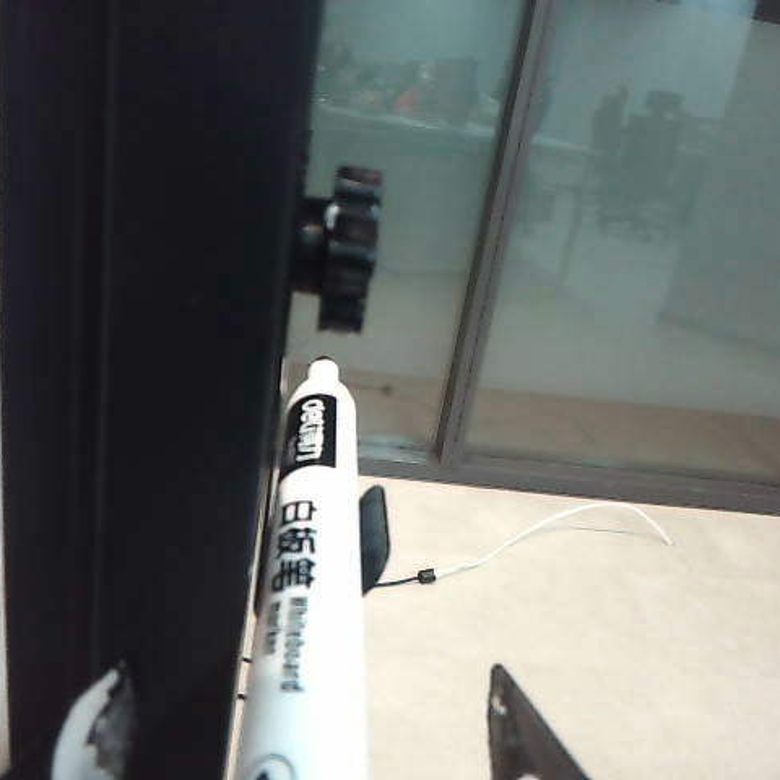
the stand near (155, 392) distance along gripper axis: 0.014m.
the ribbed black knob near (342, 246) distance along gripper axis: 0.023m.
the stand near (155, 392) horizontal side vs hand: Left.
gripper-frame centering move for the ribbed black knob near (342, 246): 0.003m right; 0.050m up.
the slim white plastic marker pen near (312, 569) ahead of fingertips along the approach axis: 0.011m.
